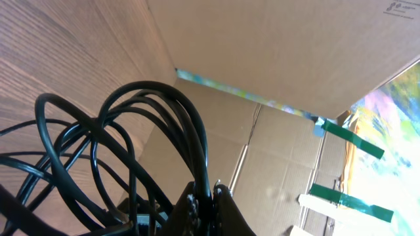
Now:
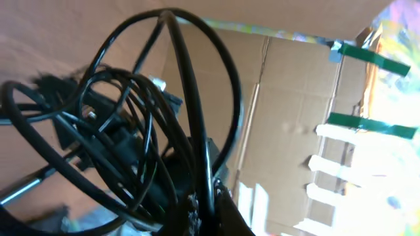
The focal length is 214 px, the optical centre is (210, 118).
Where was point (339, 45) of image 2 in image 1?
[322, 121]
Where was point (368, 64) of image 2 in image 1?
[347, 143]
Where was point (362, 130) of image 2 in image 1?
[342, 205]
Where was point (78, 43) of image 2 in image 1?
[88, 84]
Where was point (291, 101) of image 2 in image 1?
[276, 167]
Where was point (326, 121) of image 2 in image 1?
[308, 192]
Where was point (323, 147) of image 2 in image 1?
[305, 218]
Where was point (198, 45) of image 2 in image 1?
[195, 100]
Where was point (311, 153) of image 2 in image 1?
[292, 223]
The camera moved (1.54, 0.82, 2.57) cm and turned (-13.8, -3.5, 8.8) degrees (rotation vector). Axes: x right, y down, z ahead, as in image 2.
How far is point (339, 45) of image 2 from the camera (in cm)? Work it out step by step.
In image 1: (322, 121)
Lens distortion: small
Without the rotation = (322, 121) rotated by (13.8, 3.5, -8.8) degrees = (339, 48)
Parallax in y = 48 − 45 = 3 px, too small to triangulate
Depth by eye ≈ 87.0 cm
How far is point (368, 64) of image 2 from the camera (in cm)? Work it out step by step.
In image 1: (347, 143)
Lens distortion: small
Without the rotation = (347, 143) rotated by (13.8, 3.5, -8.8) degrees = (366, 68)
Parallax in y = 68 − 64 = 4 px, too small to triangulate
Depth by eye ≈ 84.6 cm
